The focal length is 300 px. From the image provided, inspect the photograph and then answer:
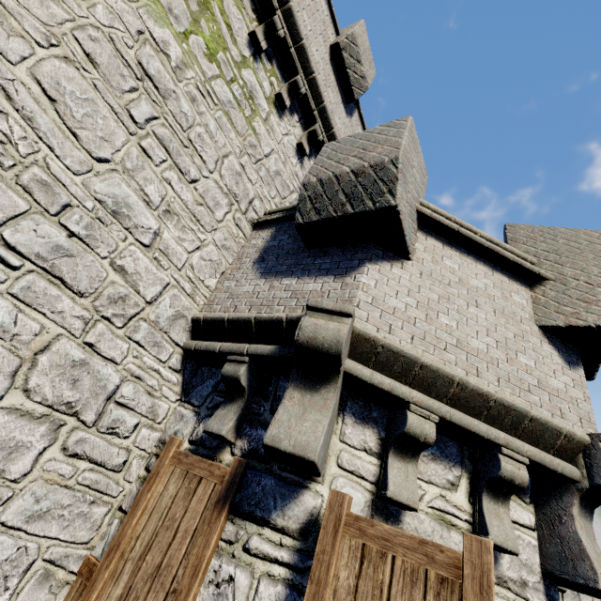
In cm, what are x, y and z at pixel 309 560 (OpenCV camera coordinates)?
(7, 209, 241)

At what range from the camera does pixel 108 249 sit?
3266 mm

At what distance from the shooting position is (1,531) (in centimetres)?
249

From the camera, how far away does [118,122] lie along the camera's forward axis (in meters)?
3.40

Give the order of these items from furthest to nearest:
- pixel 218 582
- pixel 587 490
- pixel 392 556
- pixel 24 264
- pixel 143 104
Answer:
pixel 143 104 > pixel 587 490 > pixel 24 264 > pixel 218 582 > pixel 392 556

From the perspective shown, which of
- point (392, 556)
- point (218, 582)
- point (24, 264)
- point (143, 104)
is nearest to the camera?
point (392, 556)

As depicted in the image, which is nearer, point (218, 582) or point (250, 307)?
point (218, 582)

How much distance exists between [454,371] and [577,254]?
3052 mm

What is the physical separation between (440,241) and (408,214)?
898mm

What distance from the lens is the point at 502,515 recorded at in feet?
9.66

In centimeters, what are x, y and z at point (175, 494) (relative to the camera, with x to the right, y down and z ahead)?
(-128, 198, 307)

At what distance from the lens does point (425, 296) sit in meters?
3.60

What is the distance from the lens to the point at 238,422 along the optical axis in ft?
10.6

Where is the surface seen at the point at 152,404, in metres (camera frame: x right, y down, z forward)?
(-1.79, 1.26, 3.64)

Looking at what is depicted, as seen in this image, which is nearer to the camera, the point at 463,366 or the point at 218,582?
the point at 218,582

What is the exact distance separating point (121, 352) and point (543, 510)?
192 inches

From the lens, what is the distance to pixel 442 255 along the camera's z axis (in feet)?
13.4

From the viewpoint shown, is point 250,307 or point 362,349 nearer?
point 362,349

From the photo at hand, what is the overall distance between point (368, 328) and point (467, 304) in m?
1.54

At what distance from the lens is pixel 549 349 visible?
3824 mm

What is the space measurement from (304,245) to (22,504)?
3.89 metres

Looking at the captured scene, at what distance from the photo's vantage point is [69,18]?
3057mm

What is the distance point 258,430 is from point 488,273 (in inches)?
145
